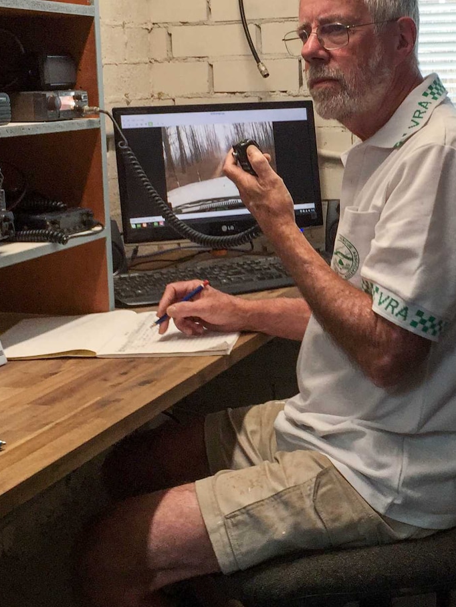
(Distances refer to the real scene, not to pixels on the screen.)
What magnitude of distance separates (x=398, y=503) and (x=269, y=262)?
3.11 feet

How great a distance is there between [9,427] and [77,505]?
913 mm

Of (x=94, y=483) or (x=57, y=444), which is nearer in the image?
(x=57, y=444)

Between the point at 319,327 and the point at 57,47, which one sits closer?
the point at 319,327

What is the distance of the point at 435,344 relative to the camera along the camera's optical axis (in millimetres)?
1268

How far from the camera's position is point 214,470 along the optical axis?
1633 mm

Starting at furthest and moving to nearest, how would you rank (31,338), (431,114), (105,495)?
(105,495) → (31,338) → (431,114)

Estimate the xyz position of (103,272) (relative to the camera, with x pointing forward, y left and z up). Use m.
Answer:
(1.77, 0.26, 0.07)

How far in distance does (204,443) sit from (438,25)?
142cm

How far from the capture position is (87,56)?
66.9 inches

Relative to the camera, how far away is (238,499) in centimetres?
131

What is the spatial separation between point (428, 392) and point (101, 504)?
3.67ft

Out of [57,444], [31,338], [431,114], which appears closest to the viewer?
[57,444]

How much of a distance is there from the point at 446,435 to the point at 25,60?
42.5 inches

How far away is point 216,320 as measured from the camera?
5.27 ft

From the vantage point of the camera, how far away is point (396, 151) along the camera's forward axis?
4.44 ft

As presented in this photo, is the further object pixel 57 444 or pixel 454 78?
pixel 454 78

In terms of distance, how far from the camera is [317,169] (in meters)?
2.33

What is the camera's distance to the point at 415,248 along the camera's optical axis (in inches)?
46.9

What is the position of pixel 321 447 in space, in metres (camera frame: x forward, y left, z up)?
(1.38, -0.16, -0.24)

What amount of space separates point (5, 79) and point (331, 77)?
2.25 feet

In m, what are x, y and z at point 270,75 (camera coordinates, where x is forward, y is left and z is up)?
(2.47, -0.13, 0.68)

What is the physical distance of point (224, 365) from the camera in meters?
1.49
